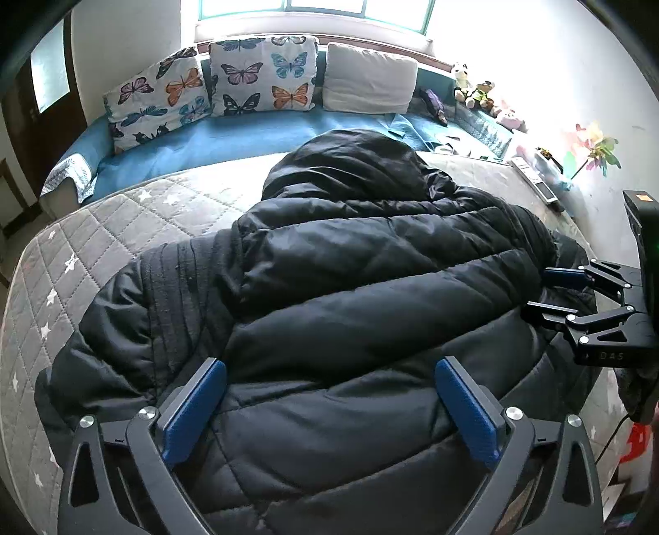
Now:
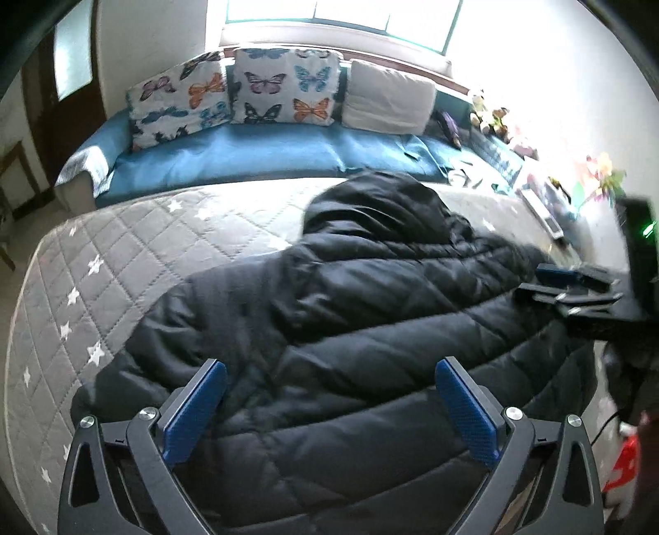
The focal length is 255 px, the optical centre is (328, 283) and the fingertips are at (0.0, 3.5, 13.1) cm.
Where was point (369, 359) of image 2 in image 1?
[320, 332]
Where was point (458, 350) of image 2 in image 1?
[436, 316]
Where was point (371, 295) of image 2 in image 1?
[323, 258]
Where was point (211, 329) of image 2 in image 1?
[158, 306]
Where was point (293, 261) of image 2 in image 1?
[241, 231]
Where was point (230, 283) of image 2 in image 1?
[179, 258]
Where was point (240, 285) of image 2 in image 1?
[189, 260]
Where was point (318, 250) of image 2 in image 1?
[267, 216]
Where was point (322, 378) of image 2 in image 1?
[269, 356]
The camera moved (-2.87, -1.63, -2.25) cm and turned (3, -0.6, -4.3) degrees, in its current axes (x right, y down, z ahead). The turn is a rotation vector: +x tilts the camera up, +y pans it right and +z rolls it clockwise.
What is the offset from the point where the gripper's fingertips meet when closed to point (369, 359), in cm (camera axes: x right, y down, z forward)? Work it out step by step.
Same point in image 1: (320, 332)
Lens distortion: small
Without the rotation = (320, 332) rotated by (-3, 0.6, 4.3) degrees = (318, 345)
Parallax in x = 318 - 369 = -51 px
Pixels from centre = 318 - 328 = -10 px
Depth = (focal length * move right - pixels from centre * move ahead) / parallax = (255 * (-2.87) - (-10) * (-2.25)) / (-51) = (-731.85 - 22.5) / (-51) = -754.35 / (-51) = 14.8 cm
Right of the camera: about 2.5 cm
Down from the camera: about 4.6 cm
Offset = (right, down, depth) - fingertips = (2.5, 4.6, 14.8) - (0.0, 3.5, 13.1) = (2.5, 1.1, 1.7) cm
Between the fingers? maybe
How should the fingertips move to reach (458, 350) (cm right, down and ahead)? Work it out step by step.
Same point in image 1: (436, 316)
Lens distortion: too large to triangulate
Depth: about 16.6 cm
Right of the camera: about 9.6 cm
Down from the camera: about 5.0 cm
Offset = (right, down, depth) - fingertips = (9.6, 5.0, 16.6) - (0.0, 3.5, 13.1) = (9.6, 1.5, 3.5) cm
Between the fingers? no
